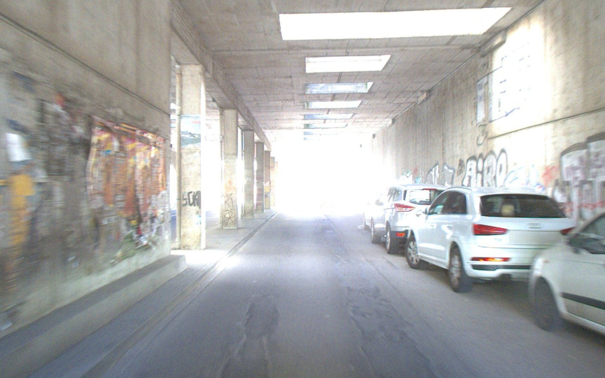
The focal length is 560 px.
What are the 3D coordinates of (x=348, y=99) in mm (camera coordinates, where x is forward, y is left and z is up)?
(22215, -1817, 3361)

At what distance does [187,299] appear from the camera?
25.8ft

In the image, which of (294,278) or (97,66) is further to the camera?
(294,278)

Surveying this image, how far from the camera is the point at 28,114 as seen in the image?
463cm

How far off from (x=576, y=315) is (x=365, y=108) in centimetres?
1979

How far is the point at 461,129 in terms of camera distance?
55.9 feet

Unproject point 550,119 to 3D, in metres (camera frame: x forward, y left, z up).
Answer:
(11.03, -4.85, 1.30)

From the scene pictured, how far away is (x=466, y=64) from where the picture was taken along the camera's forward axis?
16460mm

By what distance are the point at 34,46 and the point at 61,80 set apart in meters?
0.57

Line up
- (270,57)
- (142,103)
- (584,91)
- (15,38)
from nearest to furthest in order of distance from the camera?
(15,38) → (142,103) → (584,91) → (270,57)

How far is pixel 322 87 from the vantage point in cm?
2111

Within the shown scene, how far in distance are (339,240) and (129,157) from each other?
408 inches

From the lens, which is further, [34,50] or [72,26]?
[72,26]

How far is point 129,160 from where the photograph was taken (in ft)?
24.1

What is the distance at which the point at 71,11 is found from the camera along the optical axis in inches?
216

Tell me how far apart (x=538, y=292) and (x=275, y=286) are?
159 inches

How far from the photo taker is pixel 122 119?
23.5ft

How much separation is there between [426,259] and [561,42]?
15.2 feet

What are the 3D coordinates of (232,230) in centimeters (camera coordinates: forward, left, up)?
(1984, 248, -138)

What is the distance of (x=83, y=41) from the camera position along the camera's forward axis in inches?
225

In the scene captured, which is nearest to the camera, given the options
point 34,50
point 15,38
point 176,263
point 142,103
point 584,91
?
point 15,38

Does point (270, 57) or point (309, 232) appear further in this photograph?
point (309, 232)

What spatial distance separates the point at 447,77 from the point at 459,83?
1.27 metres
